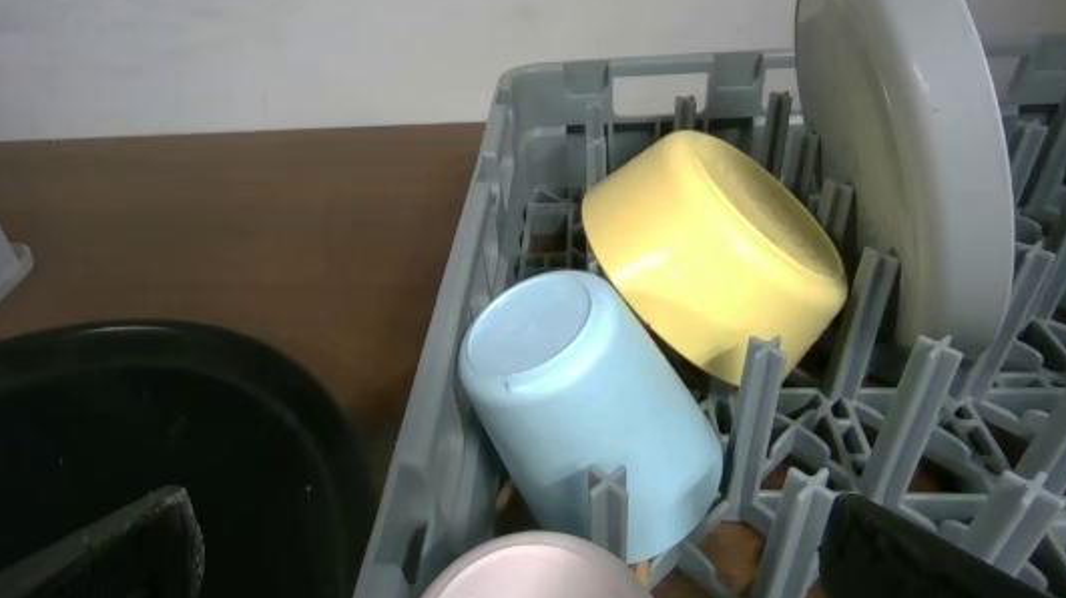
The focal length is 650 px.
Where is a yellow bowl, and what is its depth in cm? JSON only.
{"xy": [715, 249], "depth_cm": 23.7}
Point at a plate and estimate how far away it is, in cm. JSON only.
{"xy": [894, 67], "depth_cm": 20.0}
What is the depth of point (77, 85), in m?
0.656
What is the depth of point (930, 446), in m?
0.265
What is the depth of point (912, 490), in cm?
25.9
